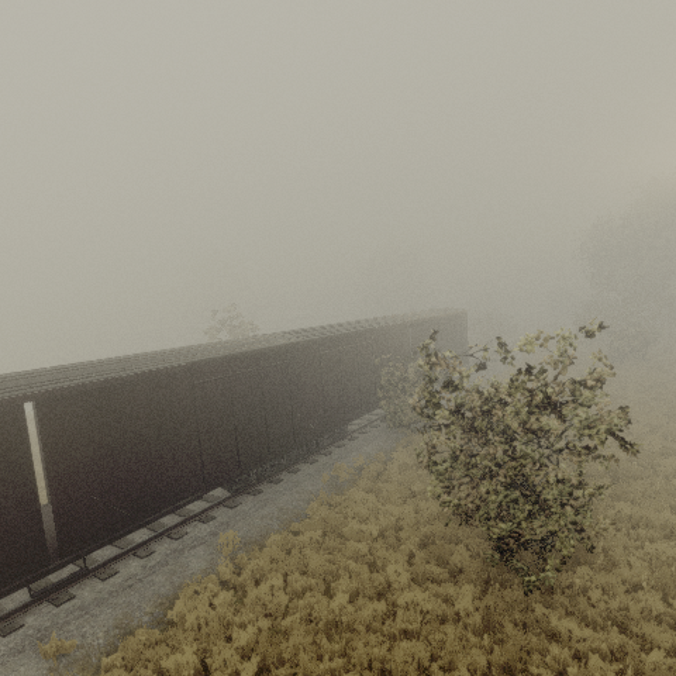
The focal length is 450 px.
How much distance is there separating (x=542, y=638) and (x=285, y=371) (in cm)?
972

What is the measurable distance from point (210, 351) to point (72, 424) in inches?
180

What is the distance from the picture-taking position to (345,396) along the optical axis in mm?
18043

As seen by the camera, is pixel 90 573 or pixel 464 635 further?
pixel 90 573

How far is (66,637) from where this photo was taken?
838 cm

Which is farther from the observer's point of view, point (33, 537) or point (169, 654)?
point (33, 537)

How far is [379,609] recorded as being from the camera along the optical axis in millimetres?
8856

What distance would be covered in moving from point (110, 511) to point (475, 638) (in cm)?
798

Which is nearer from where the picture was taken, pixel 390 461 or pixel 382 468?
pixel 382 468

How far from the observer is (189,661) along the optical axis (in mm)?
7723

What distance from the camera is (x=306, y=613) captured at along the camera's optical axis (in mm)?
9220

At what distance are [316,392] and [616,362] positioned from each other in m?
28.6

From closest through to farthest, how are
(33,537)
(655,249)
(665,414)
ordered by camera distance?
(33,537) → (665,414) → (655,249)

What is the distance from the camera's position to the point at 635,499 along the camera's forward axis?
1348 cm

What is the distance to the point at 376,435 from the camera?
20.3 metres

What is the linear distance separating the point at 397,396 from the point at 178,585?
11448 millimetres

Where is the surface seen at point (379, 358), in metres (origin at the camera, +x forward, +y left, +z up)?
(19.25, -1.69, -0.95)

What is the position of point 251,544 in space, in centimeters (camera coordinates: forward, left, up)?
(1183, 238, -564)

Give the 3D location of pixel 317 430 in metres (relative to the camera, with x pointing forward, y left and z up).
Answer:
(16.37, 0.80, -3.45)

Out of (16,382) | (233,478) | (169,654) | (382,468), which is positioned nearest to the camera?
(169,654)
